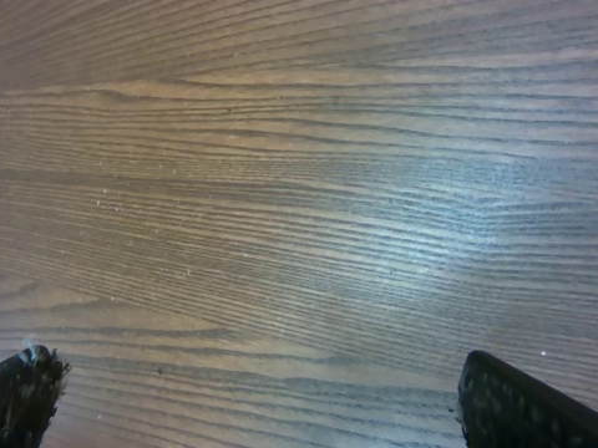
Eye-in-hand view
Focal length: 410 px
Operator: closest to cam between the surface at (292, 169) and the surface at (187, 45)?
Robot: Looks like the surface at (292, 169).
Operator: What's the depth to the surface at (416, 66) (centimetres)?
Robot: The depth is 22.2 cm.
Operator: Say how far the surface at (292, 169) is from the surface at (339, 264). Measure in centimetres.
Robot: approx 6.2 cm
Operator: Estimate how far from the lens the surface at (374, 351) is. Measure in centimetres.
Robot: Somewhere near 21.5 cm.
